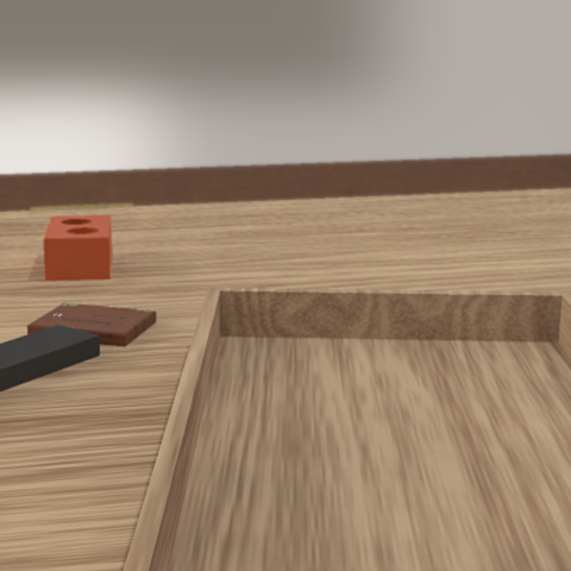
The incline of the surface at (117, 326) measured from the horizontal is 1 deg.
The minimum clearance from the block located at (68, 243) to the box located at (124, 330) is 6.8 cm.
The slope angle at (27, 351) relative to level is 0 deg.
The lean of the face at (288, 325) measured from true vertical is 0 deg.
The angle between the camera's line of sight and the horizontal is 15 deg.
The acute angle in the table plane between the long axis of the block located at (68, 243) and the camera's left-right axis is 82 deg.
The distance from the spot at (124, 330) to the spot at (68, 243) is 12.4 cm.
